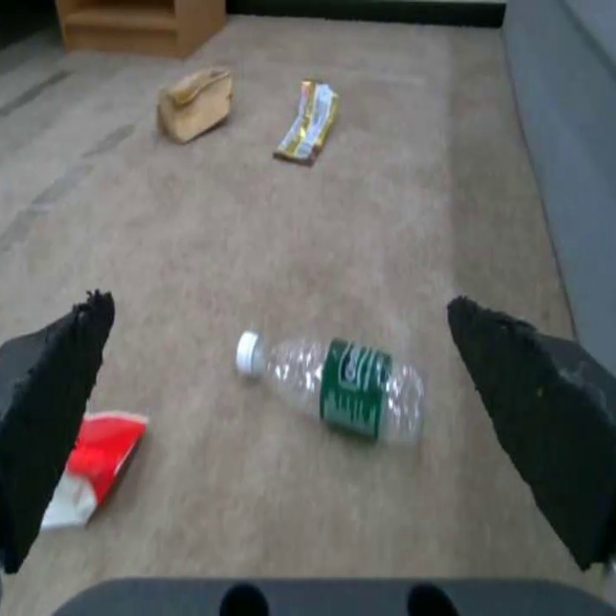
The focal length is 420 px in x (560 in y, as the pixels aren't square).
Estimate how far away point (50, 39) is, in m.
1.345
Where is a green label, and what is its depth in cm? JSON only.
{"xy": [356, 370], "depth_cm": 36.6}
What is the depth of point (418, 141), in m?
0.785
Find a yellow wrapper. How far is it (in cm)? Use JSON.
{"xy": [305, 139], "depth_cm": 78.3}
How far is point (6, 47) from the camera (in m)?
1.312
